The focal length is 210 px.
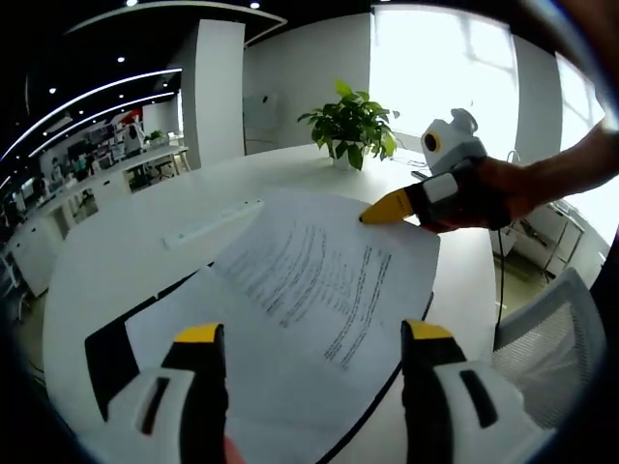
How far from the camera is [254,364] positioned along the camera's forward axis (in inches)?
6.97

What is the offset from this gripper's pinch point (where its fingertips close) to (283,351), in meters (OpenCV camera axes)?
(-0.034, 0.071, 0.077)

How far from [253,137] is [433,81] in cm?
303.1

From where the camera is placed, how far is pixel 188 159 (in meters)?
2.504

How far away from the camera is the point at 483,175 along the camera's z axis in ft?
0.489

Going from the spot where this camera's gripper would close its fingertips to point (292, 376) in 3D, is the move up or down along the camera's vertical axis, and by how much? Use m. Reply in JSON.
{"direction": "down", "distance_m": 0.088}

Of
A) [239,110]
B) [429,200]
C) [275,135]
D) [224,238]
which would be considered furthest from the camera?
[275,135]

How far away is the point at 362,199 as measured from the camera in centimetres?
55.6

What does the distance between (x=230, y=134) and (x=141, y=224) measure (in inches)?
102.06

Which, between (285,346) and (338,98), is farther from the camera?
(338,98)

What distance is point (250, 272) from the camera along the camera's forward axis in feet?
0.945

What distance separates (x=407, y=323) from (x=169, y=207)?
25.61 inches

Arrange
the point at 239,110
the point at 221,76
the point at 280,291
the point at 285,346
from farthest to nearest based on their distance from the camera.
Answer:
the point at 239,110, the point at 221,76, the point at 280,291, the point at 285,346

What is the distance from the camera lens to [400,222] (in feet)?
0.595

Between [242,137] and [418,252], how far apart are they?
311.8 cm

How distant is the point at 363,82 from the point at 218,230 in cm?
255.1

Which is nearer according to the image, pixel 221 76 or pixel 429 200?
pixel 429 200

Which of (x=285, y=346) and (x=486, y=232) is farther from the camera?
(x=486, y=232)

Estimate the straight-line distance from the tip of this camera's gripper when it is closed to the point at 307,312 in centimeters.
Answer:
12.6

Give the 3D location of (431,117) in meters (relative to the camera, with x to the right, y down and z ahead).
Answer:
(1.334, -1.274, 1.725)

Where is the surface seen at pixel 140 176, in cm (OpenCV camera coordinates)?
(-337.6, -108.9, 284.8)

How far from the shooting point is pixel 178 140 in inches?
147.70

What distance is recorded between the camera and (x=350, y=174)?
0.768 metres

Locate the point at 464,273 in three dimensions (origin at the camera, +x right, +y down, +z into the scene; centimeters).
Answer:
(29.0, 7.9, 30.3)

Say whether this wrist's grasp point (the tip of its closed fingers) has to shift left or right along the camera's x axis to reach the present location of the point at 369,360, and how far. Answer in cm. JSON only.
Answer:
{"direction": "right", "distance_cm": 5.9}

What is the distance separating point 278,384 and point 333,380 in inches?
2.19

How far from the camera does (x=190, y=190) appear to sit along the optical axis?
61.5cm
